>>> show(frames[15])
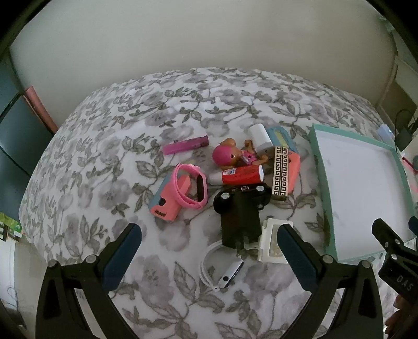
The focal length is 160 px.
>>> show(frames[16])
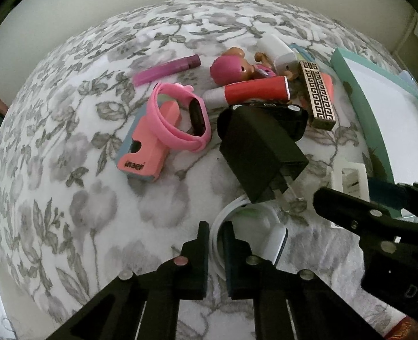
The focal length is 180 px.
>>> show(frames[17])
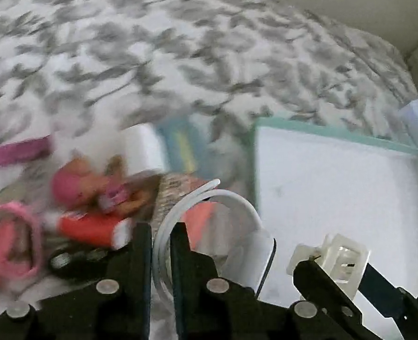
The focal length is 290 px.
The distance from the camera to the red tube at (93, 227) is 190 millimetres.
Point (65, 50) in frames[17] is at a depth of 285 millimetres.
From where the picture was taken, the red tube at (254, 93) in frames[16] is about 128 millimetres away.
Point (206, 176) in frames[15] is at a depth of 242 millimetres.
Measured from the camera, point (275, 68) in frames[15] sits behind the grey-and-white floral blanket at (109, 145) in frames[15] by 104 millimetres.
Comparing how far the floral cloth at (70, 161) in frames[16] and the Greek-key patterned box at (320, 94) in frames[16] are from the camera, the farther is the floral cloth.
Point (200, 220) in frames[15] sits 210 millimetres from the camera.
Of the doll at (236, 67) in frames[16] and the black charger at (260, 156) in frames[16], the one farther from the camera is the doll.
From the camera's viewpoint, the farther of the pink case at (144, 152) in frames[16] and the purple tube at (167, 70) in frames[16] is the purple tube.
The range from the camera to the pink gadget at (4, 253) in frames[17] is 177 millimetres.
